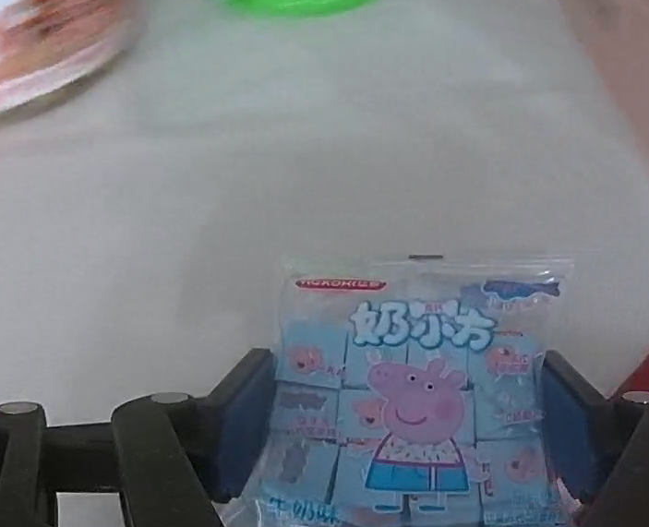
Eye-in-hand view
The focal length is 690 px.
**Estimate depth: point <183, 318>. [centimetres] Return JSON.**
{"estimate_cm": 19.0}

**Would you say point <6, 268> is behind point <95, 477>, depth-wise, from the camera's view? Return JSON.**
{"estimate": true}

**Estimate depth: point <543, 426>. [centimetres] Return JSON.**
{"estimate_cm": 12.5}

